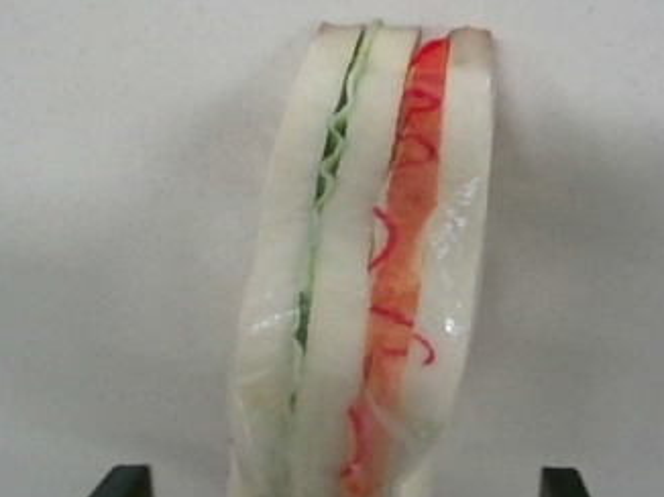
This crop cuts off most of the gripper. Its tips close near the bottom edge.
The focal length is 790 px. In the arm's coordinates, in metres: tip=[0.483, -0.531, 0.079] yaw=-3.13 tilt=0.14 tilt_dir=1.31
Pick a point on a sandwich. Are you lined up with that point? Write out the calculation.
Sandwich: at (365, 349)
Where the gripper would land: (352, 489)
Gap right in the image ≈ 0.003 m
Gap up in the image ≈ 0.031 m
Image right, in the arm's axes = (cos(yaw), sin(yaw)) = (cos(-3.13), sin(-3.13)) = (-1.000, -0.012)
Image up, in the arm's axes = (-sin(yaw), cos(yaw)) = (0.012, -1.000)
Move = gap right * image right + gap up * image up = 0.003 * (-1.000, -0.012) + 0.031 * (0.012, -1.000) = (-0.003, -0.031) m
Goal = tip + move = (0.483, -0.531) + (-0.003, -0.031) = (0.480, -0.562) m
Distance to move = sqrt((-0.003)^2 + (-0.031)^2) = 0.031 m
Lined up (within 0.02 m)? 0.031 >= 0.02, so no
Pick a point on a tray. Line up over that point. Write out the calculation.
Tray: at (60, 43)
Where the gripper would land: (352, 489)
Gap right in the image ≈ -0.084 m
Gap up in the image ≈ 0.086 m
Image right, in the arm's axes = (cos(yaw), sin(yaw)) = (cos(-3.13), sin(-3.13)) = (-1.000, -0.012)
Image up, in the arm's axes = (-sin(yaw), cos(yaw)) = (0.012, -1.000)
Move = gap right * image right + gap up * image up = -0.084 * (-1.000, -0.012) + 0.086 * (0.012, -1.000) = (0.085, -0.085) m
Goal = tip + move = (0.483, -0.531) + (0.085, -0.085) = (0.568, -0.616) m
Distance to move = sqrt(0.085^2 + (-0.085)^2) = 0.120 m
Lined up already (within 0.02 m)? 0.120 >= 0.02, so no
